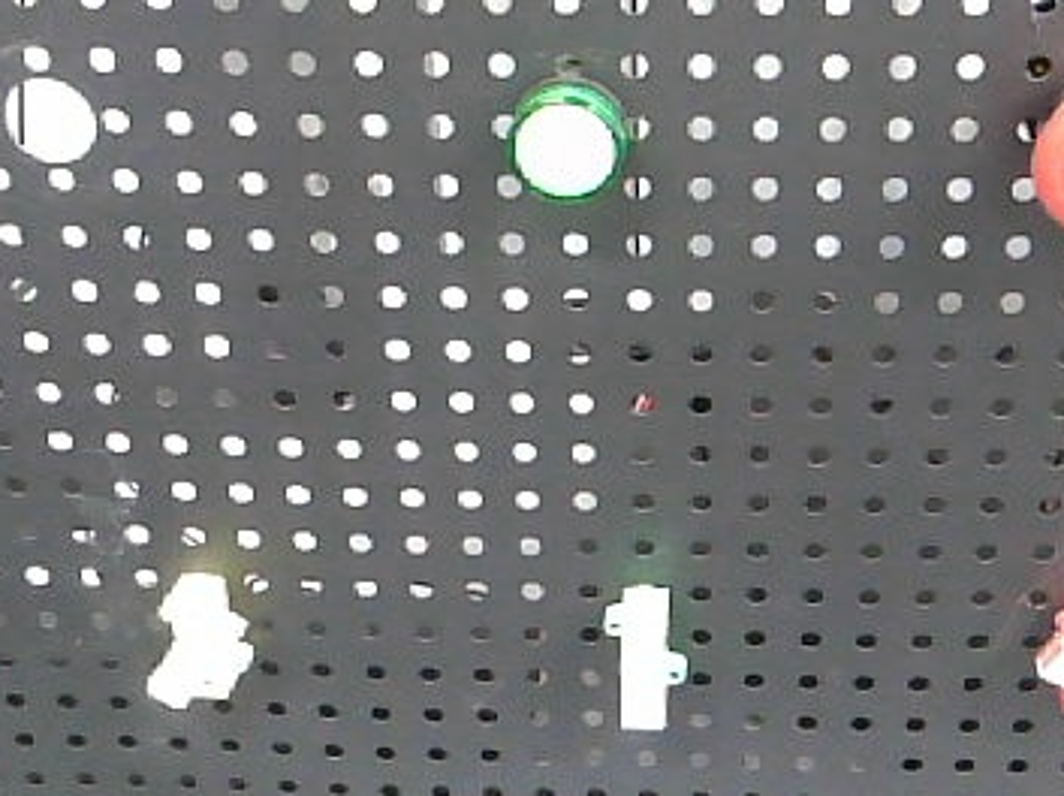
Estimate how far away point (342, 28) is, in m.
0.347
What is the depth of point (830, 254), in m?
0.371
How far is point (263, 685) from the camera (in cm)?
44.1
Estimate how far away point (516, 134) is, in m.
0.347
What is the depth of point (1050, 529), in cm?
40.7
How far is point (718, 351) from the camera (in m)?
0.384
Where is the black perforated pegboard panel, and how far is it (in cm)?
(498, 263), 37.4 cm
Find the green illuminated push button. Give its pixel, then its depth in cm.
(568, 140), 34.6 cm
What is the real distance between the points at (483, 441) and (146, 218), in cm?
10.4
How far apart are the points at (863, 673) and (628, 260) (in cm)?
14.7
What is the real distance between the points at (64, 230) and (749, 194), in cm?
17.4
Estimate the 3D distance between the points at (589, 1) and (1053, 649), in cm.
21.8
